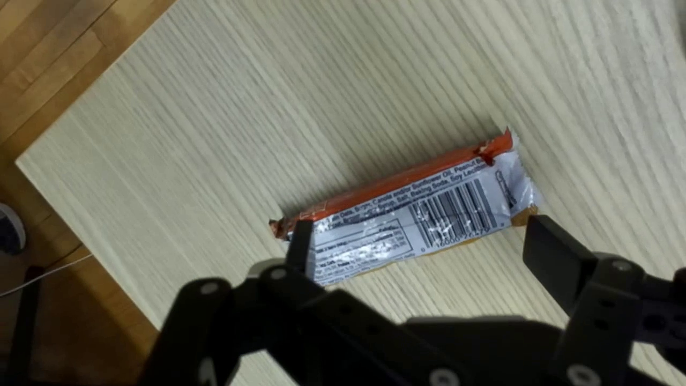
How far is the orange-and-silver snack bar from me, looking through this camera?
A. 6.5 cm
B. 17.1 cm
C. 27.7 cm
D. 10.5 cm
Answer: B
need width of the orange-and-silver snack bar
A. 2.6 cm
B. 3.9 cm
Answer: B
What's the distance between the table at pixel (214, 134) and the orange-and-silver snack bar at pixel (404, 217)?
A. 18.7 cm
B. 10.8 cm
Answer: B
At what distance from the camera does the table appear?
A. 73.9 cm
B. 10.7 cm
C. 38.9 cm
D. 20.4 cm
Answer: D
